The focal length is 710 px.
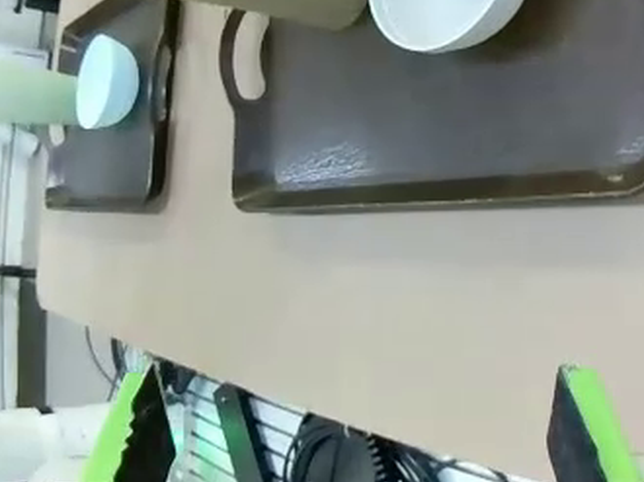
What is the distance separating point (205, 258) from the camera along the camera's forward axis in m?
0.695

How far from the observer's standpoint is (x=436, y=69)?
460 mm

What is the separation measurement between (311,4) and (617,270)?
0.280 meters

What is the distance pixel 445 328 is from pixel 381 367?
0.222 feet

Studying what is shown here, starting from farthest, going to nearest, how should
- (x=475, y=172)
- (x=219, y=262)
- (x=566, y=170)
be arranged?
(x=219, y=262) → (x=475, y=172) → (x=566, y=170)

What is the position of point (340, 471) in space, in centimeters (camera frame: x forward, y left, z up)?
(72.7, -1.9, -24.4)

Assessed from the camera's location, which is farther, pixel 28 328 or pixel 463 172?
pixel 28 328

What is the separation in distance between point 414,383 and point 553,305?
12.3 cm

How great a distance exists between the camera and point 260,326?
61.8cm

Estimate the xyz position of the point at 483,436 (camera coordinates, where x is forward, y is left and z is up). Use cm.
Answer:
(42.5, -9.9, -12.3)

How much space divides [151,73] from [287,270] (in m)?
0.358

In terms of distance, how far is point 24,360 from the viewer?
411.5 cm

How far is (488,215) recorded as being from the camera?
0.429 m

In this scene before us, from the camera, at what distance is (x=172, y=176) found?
2.481ft

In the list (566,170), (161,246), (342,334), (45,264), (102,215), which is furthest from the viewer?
(45,264)

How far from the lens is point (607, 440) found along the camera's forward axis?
0.367 feet

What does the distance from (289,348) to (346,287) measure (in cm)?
8.8

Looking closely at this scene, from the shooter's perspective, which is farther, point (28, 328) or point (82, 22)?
point (28, 328)

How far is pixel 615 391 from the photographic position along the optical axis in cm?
35.7

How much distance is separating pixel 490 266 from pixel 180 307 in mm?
401

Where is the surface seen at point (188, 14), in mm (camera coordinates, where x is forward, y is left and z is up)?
(750, 149, 249)

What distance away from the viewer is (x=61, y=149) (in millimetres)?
1050

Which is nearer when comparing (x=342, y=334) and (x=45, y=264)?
(x=342, y=334)
